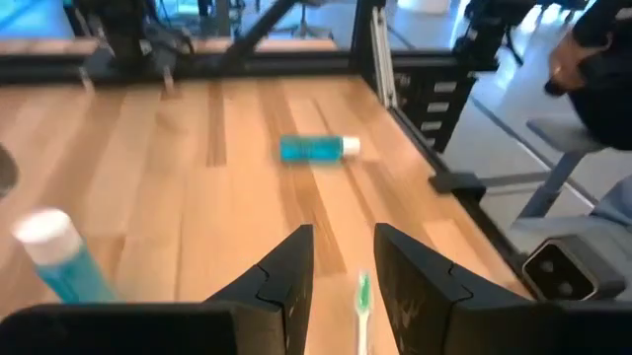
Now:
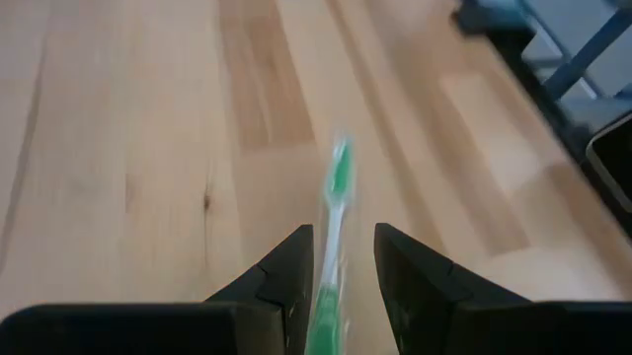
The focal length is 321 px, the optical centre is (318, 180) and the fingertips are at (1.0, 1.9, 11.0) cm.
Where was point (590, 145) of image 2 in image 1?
[523, 266]
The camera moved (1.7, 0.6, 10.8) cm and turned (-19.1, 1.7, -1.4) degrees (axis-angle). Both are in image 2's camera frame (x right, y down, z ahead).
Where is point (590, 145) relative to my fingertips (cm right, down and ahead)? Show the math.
Match in image 1: (523, 266)
Lens distortion: small
Corrected for the turn = (523, 266) rotated by (19.1, -1.7, 1.4) degrees = (502, 161)
Shift in x = 502 - 590 = -88 px
Pixels from centre = 502 - 318 = 184 px
Depth = (focal length * move right - pixels from centre * move ahead) / shift = (321 * 1.7 - 184 * 10.8) / (-88) = (545.7 - 1987.2) / (-88) = -1441.5 / (-88) = 16.4 cm
Right of the camera ~ 14.1 cm
Down from the camera ~ -1.8 cm
Offset = (right, down, depth) - fingertips = (14.1, -1.8, 16.4) - (1.0, 1.9, 11.0) = (13.1, -3.7, 5.4) cm
Would the fingertips close on that exact spot? no
